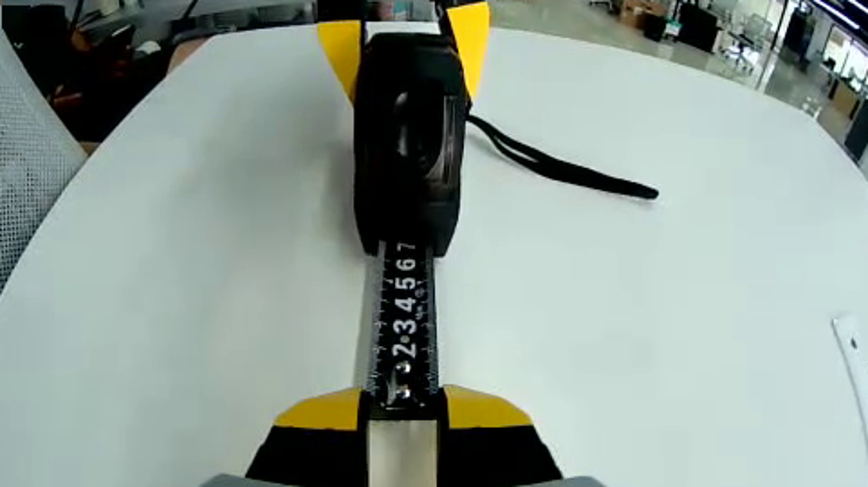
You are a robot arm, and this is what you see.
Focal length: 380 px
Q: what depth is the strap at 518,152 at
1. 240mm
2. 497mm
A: 1
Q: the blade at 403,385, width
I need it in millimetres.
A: 22mm
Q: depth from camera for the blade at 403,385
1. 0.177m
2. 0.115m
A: 2
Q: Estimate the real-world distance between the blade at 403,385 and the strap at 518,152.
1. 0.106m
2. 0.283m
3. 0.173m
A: 3
